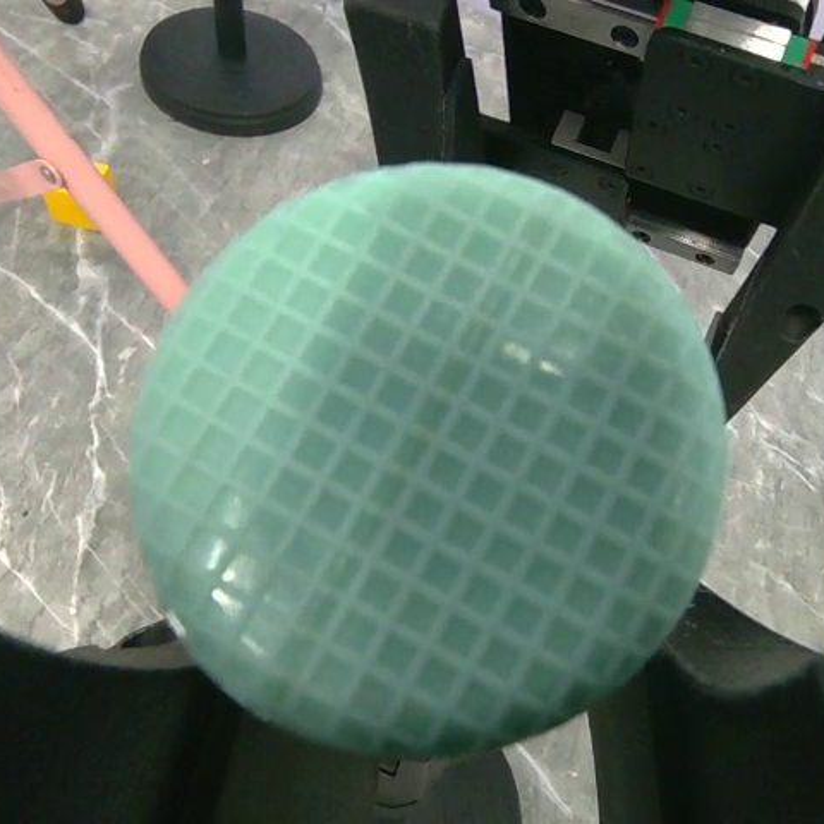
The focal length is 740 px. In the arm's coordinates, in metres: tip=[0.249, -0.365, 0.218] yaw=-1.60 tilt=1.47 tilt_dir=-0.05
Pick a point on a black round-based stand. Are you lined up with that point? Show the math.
Black round-based stand: at (225, 60)
Where the gripper would land, going straight down: (400, 711)
Offset right in the image: about -0.150 m
Offset up in the image: about 0.375 m
Image right, in the arm's axes = (cos(yaw), sin(yaw)) = (cos(-1.60), sin(-1.60)) = (-0.029, -1.000)
Image up, in the arm's axes = (-sin(yaw), cos(yaw)) = (1.000, -0.029)
Move = offset right * image right + offset up * image up = -0.150 * (-0.029, -1.000) + 0.375 * (1.000, -0.029) = (0.379, 0.139) m
Goal = tip + move = (0.249, -0.365) + (0.379, 0.139) = (0.628, -0.226) m
Length of the move = sqrt(0.379^2 + 0.139^2) = 0.404 m
Lined up (within 0.02 m)? 0.404 >= 0.02, so no
